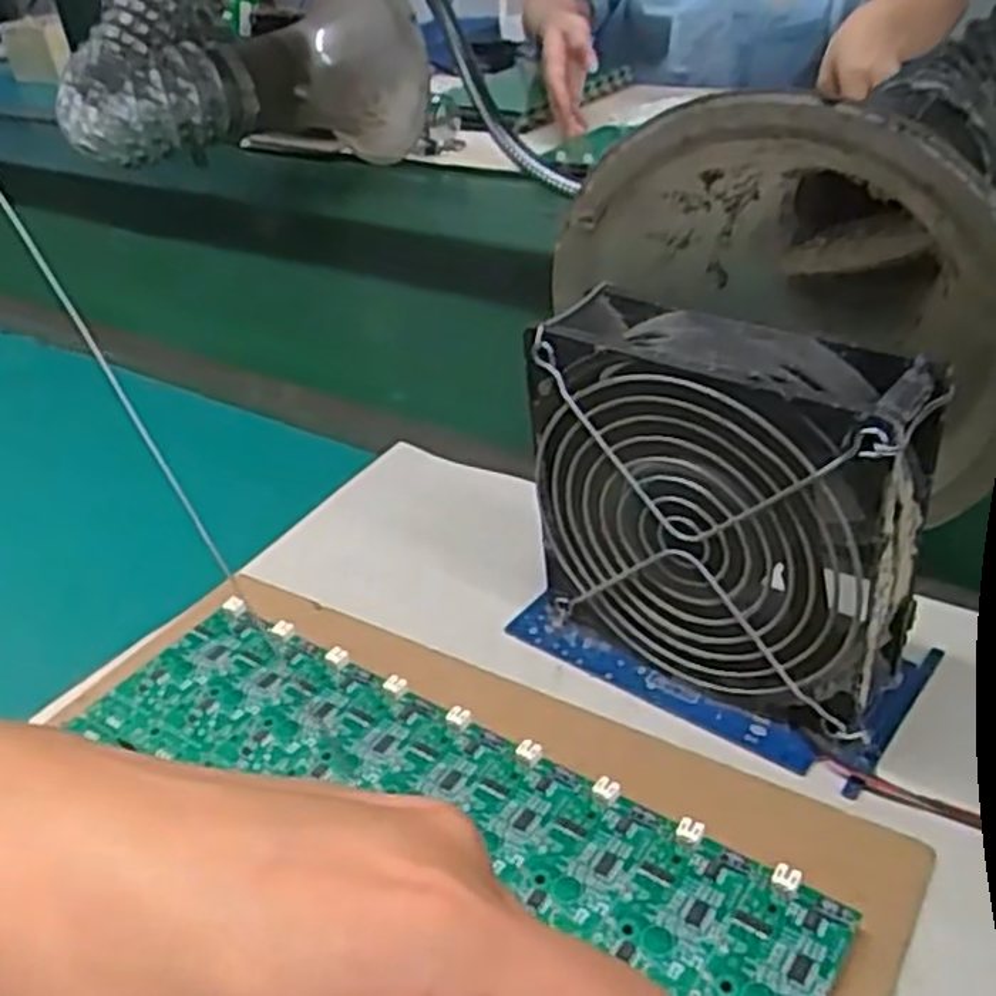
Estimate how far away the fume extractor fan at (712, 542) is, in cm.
31.2
